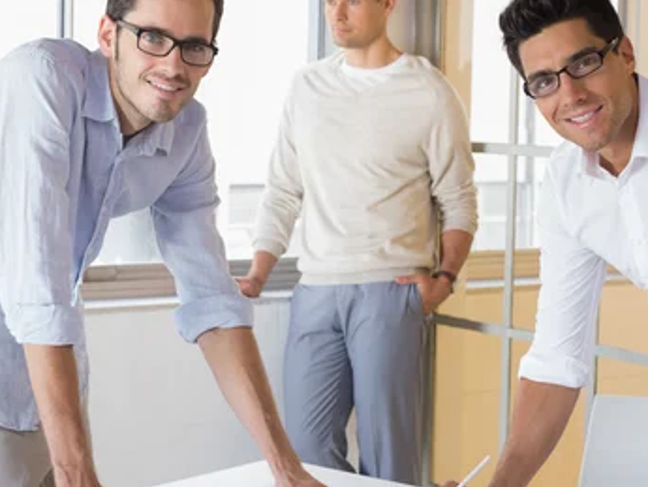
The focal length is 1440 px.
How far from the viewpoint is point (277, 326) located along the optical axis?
4583 mm

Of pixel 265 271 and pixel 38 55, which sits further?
pixel 265 271

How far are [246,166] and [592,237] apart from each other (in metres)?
2.50

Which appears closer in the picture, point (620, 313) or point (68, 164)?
point (68, 164)

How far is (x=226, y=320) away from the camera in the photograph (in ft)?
7.87

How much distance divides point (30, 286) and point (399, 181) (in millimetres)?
2262

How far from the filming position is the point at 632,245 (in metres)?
2.30

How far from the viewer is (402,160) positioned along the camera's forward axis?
4.21 m

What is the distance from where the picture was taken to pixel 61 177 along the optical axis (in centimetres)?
212

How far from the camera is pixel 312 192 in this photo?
429cm

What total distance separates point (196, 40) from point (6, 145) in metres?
0.33

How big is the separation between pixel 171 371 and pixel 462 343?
3.02 ft

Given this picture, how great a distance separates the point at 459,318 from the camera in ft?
15.0

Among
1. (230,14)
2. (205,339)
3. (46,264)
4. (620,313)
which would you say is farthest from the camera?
(230,14)

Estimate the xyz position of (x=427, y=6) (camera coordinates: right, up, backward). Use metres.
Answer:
(0.33, 0.76, -4.65)

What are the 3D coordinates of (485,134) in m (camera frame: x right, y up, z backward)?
(0.50, 0.34, -4.46)

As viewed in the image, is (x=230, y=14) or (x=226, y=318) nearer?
(x=226, y=318)

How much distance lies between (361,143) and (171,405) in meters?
0.97

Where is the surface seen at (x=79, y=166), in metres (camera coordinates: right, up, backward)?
(-0.37, 0.12, -2.24)

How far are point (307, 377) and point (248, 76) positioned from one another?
1.06 meters

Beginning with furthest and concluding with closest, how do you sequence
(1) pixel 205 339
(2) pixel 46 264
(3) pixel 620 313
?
(3) pixel 620 313 > (1) pixel 205 339 > (2) pixel 46 264

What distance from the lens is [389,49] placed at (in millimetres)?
4324

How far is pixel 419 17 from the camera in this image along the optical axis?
4667 millimetres
